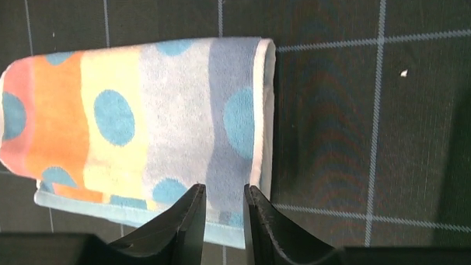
Measure the sideways offset of the light blue polka-dot towel @ (x=206, y=95) from the jaws. Measure in mm. Format: JSON Count right as positive.
=> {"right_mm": -13}
In this picture, how far from the camera is the light blue polka-dot towel @ (x=206, y=95)? Measure in mm. Format: JSON
=> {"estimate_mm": 203}
